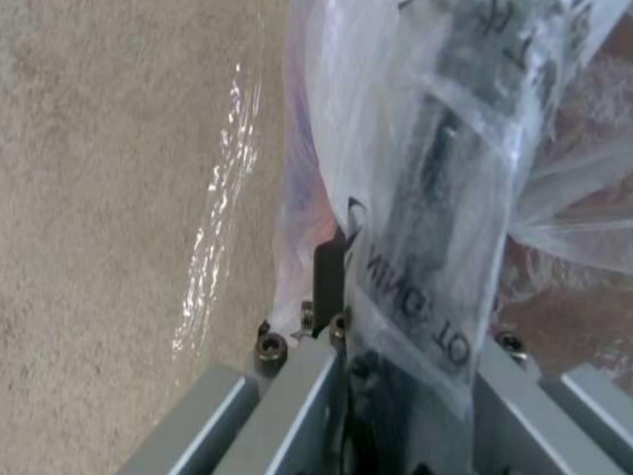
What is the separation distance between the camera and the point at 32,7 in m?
0.395

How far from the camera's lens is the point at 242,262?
1.425 feet

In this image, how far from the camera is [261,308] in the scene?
0.440 m

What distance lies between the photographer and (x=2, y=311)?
410 millimetres

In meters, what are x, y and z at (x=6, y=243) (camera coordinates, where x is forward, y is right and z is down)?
(0.407, -0.335, 0.005)

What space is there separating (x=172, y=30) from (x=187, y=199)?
0.140 meters

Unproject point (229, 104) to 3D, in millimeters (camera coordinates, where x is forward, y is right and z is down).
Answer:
(422, -99, -113)

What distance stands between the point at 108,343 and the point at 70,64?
0.758 ft

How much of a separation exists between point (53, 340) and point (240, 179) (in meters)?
0.243

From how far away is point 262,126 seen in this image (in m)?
0.427

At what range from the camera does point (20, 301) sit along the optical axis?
41.1cm

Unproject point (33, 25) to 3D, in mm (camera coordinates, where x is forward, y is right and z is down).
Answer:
(396, -299, -168)

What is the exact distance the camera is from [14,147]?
40.2cm

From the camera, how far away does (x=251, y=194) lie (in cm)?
43.1

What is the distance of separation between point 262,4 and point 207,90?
9.7cm

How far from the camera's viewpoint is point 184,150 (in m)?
0.420

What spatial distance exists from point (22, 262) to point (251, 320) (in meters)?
0.251

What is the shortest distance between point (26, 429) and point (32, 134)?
0.240m
